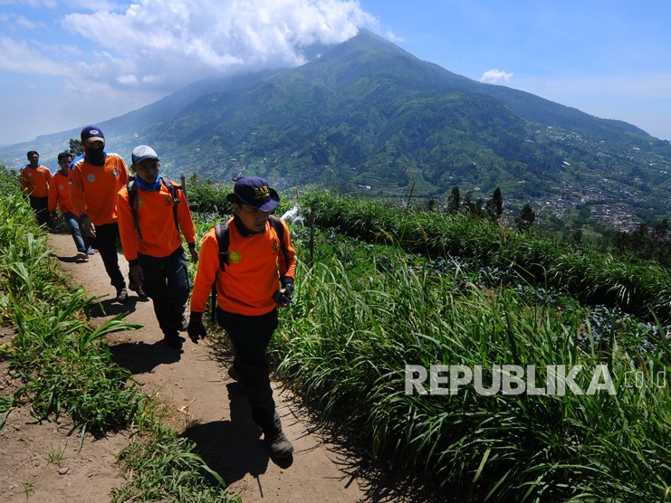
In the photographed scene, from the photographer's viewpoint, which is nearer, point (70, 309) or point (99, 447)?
point (99, 447)

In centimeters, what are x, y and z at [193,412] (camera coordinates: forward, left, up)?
(341, 128, -146)

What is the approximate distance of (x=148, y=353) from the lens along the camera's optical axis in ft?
13.8

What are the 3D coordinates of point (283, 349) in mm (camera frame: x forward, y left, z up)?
(4349, 592, -1128)

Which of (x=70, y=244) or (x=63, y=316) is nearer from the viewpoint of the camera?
(x=63, y=316)

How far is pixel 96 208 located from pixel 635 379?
5.84 m

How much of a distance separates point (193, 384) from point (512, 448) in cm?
295

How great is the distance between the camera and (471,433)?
2.60m

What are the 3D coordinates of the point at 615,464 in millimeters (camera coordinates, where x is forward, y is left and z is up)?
(2103, -1548, -1180)

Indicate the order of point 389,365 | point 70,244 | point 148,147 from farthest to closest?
point 70,244, point 148,147, point 389,365

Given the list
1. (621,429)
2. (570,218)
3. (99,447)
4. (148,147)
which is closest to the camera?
(621,429)

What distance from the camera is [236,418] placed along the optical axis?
3417 millimetres

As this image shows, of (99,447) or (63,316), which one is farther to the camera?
(63,316)

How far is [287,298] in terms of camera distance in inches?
120

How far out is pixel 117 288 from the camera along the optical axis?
5.29 metres

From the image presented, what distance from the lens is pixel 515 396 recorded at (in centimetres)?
252

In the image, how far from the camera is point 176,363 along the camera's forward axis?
4.13m

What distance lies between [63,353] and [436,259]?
7756 millimetres

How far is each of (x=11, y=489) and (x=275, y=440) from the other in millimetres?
1635

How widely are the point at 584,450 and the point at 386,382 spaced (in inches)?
55.7

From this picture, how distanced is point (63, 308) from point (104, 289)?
86.9 inches

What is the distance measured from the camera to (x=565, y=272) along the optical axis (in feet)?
25.5

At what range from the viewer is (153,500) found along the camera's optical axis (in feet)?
7.70
